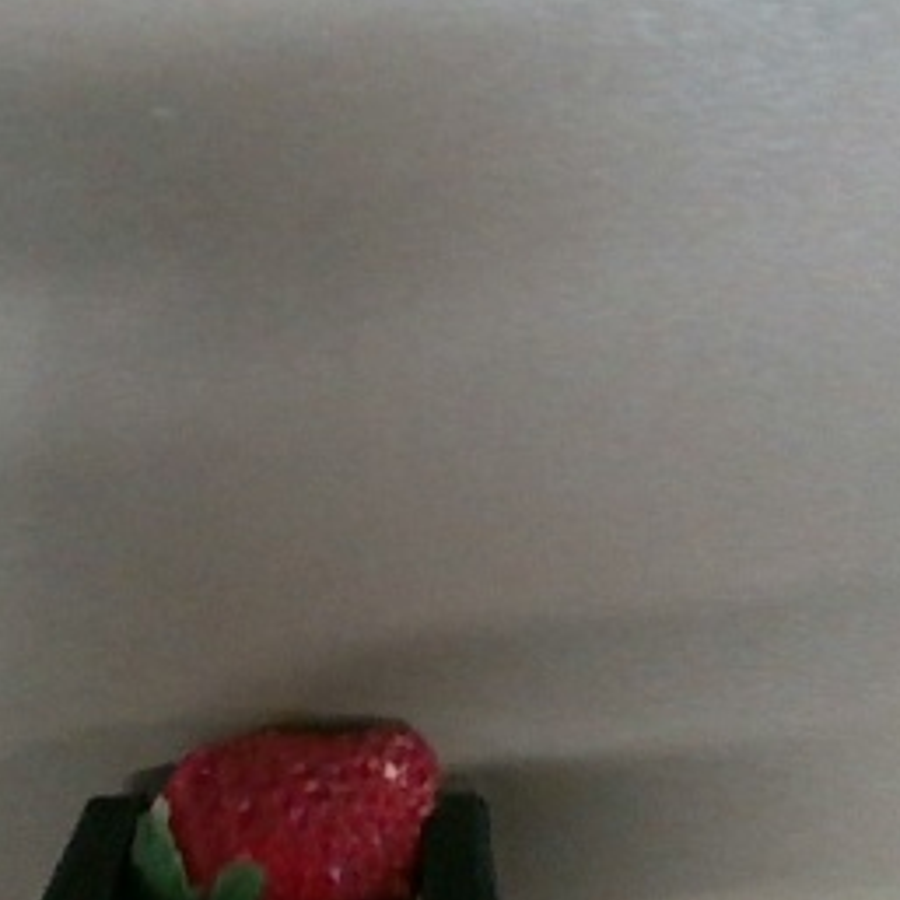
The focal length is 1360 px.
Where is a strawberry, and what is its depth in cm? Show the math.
Pixel: (274, 852)
Edge pixels: (141, 892), (414, 892)
Size in pixels = 414 − 141 = 273 px
True size ≈ 2.8 cm
Distance = focal length × true size / size in pixels = 1360 × 2.8 / 273 = 13.9 cm
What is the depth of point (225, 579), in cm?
15.2
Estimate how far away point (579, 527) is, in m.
0.151
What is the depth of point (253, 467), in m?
0.149
